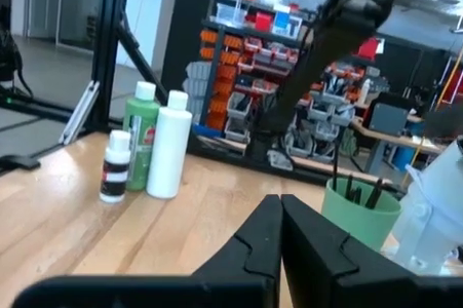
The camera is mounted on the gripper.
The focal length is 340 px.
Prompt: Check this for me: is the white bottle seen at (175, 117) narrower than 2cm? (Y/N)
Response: N

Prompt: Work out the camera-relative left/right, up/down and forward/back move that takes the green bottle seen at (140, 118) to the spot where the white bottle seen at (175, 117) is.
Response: Right: 4.8cm, up: 0.2cm, forward: 0.8cm

